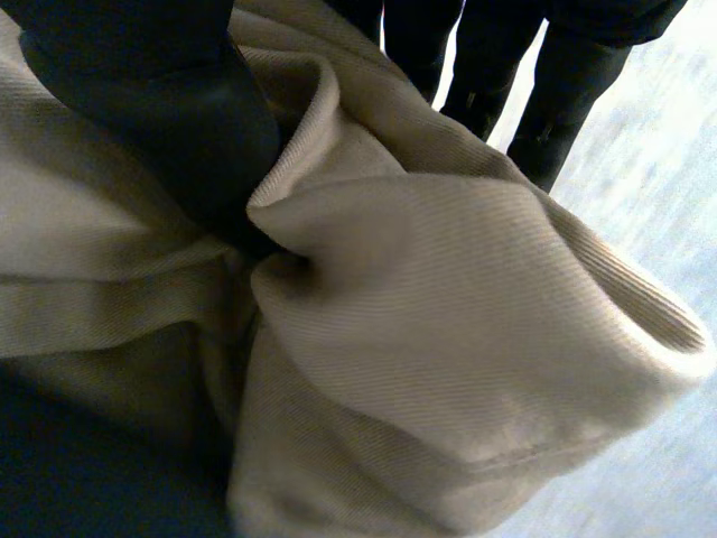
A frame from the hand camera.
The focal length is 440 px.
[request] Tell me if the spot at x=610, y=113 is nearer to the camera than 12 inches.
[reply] No.
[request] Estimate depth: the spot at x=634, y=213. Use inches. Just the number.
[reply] 20
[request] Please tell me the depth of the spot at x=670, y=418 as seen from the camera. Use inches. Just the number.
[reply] 19
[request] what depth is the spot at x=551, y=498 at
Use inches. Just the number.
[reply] 19
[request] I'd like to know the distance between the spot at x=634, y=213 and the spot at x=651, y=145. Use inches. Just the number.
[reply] 3
